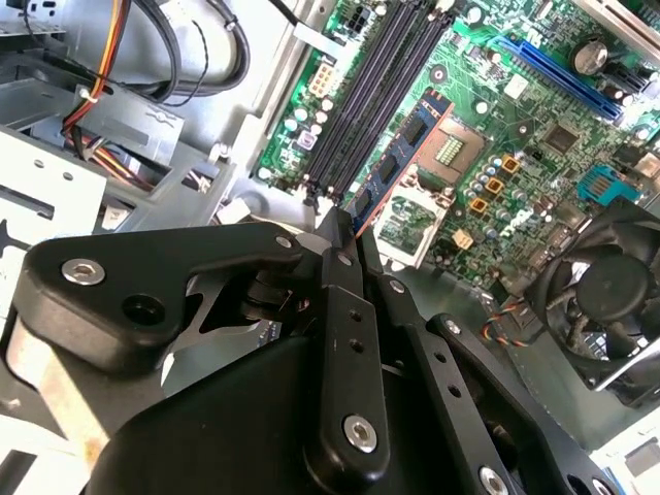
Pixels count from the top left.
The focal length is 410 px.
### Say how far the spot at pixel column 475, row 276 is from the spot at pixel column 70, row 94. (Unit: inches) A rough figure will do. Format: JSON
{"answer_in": 13}

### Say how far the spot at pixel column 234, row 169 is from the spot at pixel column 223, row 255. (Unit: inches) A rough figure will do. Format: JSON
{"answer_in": 9}

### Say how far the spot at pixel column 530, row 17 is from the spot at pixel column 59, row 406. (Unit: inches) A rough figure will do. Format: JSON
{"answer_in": 12}

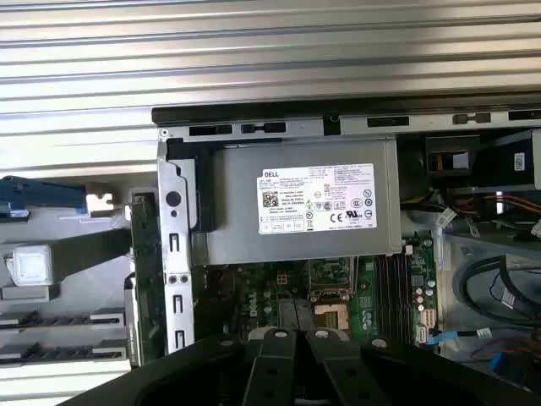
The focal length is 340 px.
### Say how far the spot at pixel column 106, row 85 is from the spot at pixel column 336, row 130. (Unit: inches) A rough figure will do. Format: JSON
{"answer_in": 11}

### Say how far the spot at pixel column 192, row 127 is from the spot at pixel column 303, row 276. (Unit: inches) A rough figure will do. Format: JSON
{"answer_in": 8}

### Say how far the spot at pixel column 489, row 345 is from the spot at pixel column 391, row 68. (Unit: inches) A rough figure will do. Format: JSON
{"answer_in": 13}

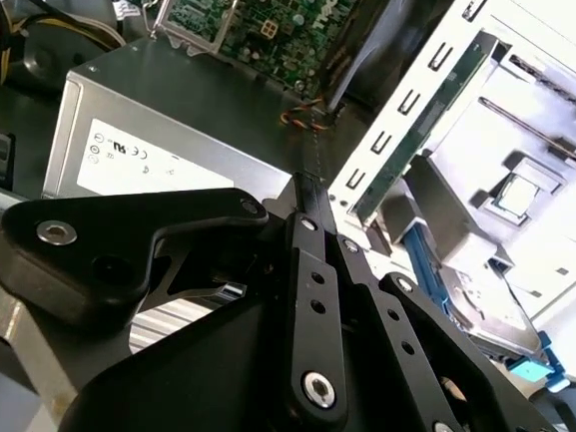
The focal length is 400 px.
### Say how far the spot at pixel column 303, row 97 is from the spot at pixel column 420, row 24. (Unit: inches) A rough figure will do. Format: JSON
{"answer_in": 7}

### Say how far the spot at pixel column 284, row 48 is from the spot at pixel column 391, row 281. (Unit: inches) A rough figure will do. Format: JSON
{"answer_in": 10}

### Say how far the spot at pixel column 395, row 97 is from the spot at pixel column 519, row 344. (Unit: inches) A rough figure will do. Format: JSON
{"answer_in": 9}

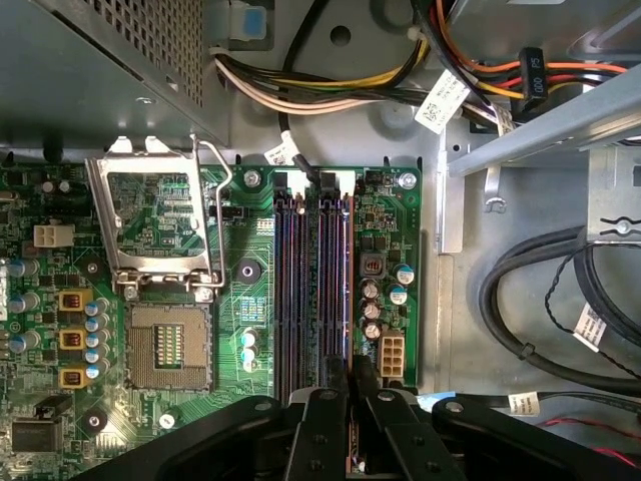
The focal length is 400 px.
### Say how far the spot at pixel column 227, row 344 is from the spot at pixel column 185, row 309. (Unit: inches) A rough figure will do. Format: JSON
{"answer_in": 1}

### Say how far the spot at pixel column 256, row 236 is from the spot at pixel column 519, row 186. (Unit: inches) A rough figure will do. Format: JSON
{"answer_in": 5}

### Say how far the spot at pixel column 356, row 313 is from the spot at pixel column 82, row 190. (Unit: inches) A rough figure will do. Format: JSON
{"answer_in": 6}

